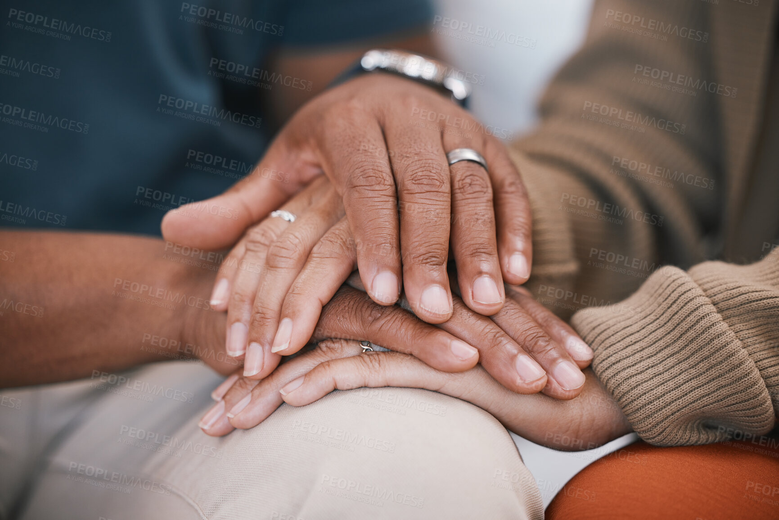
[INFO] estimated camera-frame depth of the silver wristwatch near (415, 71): 270 mm
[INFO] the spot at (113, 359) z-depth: 233 mm
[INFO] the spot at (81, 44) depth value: 268 mm
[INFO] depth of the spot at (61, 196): 272 mm
